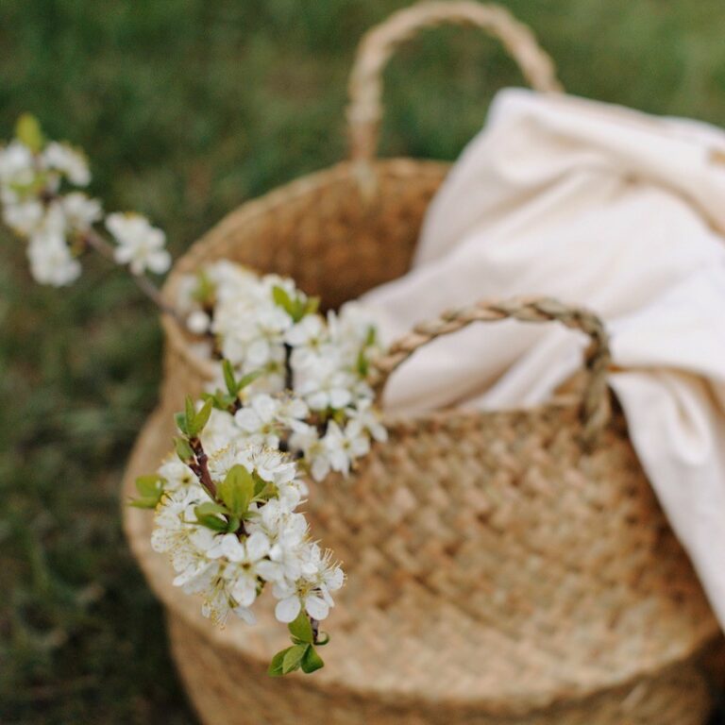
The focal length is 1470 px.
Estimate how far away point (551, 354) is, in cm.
92.7
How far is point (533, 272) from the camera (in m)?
1.00
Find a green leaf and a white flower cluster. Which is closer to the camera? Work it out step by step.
Green leaf: at (237, 490), depth ≈ 60.8 cm
White flower cluster: at (290, 364), depth ≈ 76.3 cm
Compare the depths: 60.8 < 76.3
Answer: green leaf
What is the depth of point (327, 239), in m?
1.19
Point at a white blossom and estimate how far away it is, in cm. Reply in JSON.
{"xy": [138, 244], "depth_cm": 88.1}
